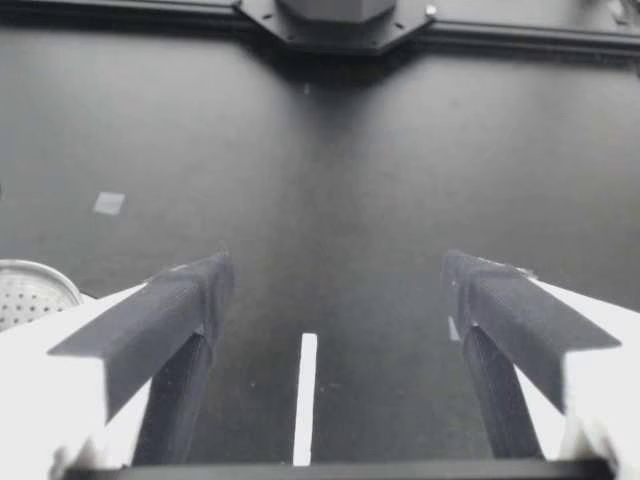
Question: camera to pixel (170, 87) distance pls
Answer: 51.0 cm.

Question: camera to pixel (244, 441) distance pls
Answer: 36.0 cm.

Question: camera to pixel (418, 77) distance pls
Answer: 53.4 cm.

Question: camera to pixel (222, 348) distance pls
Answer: 39.0 cm.

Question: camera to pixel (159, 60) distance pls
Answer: 52.6 cm.

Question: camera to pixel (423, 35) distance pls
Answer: 55.5 cm.

